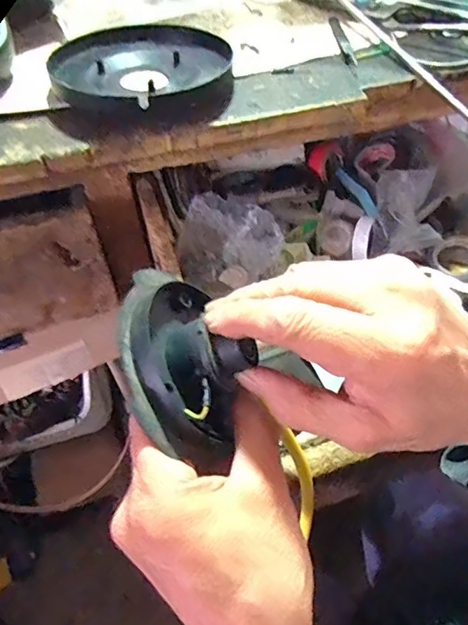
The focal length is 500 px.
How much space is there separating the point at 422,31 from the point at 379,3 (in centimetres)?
4.8

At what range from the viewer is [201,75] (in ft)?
1.306

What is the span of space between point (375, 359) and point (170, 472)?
96 mm

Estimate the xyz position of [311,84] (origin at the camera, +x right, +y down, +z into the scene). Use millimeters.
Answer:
(62, -183, 399)

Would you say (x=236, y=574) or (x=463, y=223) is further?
(x=463, y=223)

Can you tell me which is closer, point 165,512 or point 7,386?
point 165,512

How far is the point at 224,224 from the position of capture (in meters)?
0.451

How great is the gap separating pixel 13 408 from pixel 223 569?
0.666 metres

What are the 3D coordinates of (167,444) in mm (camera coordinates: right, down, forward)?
(-30, 59, 220)

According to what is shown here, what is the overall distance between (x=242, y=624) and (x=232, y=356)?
0.361 feet

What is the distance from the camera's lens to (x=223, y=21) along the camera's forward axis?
0.462 metres

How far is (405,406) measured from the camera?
0.677 ft

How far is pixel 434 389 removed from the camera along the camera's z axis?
20.3 cm

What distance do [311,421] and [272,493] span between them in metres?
0.036

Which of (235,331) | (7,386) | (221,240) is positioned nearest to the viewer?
(235,331)

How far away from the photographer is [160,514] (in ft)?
0.655

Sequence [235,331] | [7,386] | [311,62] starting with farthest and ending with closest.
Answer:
[7,386] > [311,62] > [235,331]

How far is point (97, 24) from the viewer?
443 mm

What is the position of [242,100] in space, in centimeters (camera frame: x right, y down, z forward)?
(0.7, -16.4, 38.4)

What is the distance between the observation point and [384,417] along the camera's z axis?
0.216 metres

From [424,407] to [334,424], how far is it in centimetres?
3.9

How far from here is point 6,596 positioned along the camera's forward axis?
35.08 inches

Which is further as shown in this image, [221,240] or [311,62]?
[221,240]
